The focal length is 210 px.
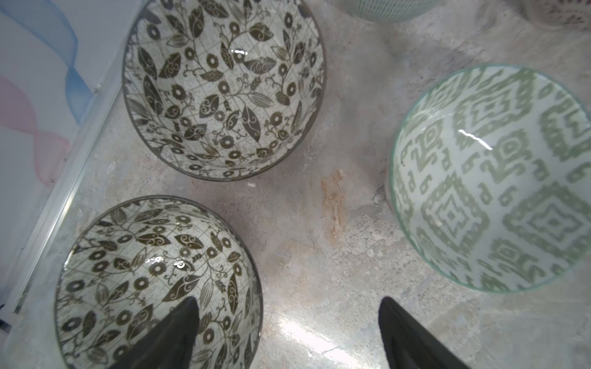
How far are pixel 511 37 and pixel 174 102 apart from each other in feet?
0.90

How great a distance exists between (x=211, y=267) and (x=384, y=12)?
20.1cm

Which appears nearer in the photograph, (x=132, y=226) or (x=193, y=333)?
(x=193, y=333)

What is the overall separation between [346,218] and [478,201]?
96mm

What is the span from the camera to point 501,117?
137mm

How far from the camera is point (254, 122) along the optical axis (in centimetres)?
16.2

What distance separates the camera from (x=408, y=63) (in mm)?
172

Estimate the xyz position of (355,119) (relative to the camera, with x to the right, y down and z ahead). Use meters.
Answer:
(0.053, -0.053, 0.170)

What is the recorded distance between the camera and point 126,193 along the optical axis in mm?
175

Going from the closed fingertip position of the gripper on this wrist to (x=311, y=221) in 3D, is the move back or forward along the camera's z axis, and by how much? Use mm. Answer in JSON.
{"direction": "forward", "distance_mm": 76}

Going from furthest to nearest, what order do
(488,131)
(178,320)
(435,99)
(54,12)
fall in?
(54,12), (488,131), (435,99), (178,320)

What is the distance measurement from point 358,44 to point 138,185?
0.21m

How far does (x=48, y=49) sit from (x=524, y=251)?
37.2 cm

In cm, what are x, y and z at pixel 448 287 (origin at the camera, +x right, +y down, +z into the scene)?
(12.8, 7.4, 16.8)

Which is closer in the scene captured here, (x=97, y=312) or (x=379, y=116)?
(x=97, y=312)

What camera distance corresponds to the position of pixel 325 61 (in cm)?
11.7

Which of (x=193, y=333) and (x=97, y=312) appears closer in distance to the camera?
(x=193, y=333)

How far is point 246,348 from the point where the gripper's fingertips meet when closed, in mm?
49

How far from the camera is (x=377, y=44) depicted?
0.566 feet

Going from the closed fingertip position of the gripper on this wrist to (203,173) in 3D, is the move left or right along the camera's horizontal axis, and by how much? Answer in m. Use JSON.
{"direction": "left", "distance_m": 0.049}

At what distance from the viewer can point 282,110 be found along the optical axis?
15.6 centimetres

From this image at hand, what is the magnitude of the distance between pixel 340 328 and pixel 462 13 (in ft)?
0.87

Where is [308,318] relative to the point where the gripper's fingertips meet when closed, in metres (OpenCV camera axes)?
(0.015, 0.048, 0.075)

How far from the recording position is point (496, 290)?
0.366 ft

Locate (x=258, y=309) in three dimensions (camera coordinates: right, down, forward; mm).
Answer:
(-18, 62, 114)

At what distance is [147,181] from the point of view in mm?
174

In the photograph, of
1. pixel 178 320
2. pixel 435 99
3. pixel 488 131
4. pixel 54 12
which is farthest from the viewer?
pixel 54 12
